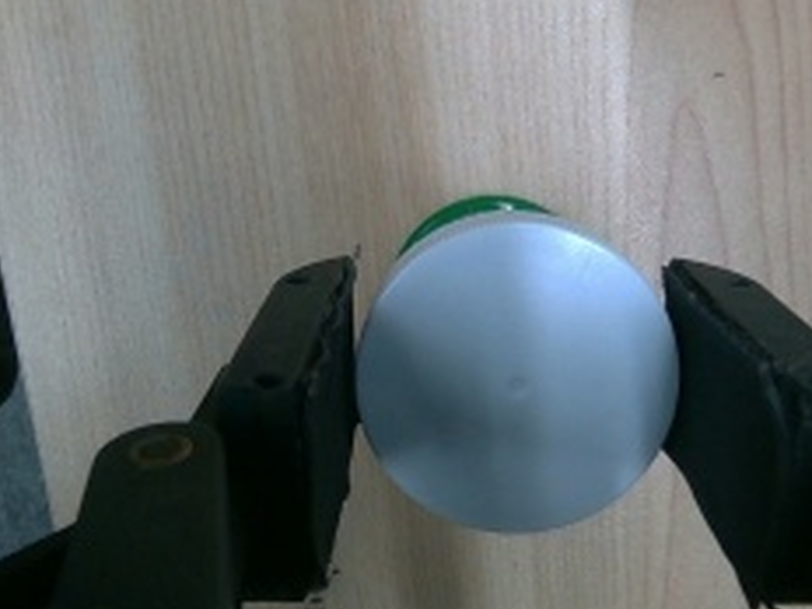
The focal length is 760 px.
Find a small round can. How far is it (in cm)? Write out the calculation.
Position in the image: (516, 390)
Endpoints: (440, 512), (593, 237)
Size in pixels = √((593 - 440)² + (512 - 237)²) = 315 px
Physical size ≈ 3.6 cm
Distance = focal length · physical size / size in pixels = 760 · 3.6 / 315 = 8.7 cm
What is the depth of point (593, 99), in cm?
14.0
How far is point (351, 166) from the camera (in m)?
0.142
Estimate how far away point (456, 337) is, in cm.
8.6
